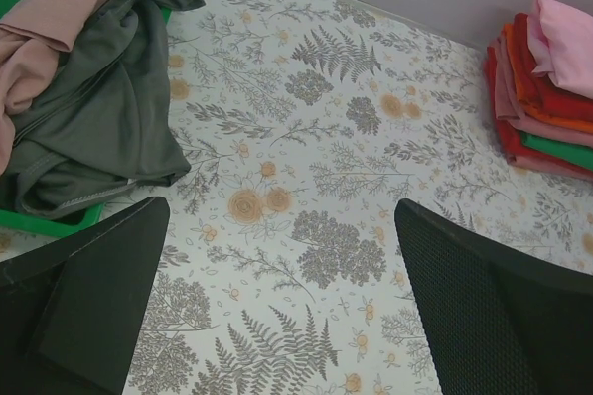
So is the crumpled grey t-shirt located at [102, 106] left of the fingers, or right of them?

left

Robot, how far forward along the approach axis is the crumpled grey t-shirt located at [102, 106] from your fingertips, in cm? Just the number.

17

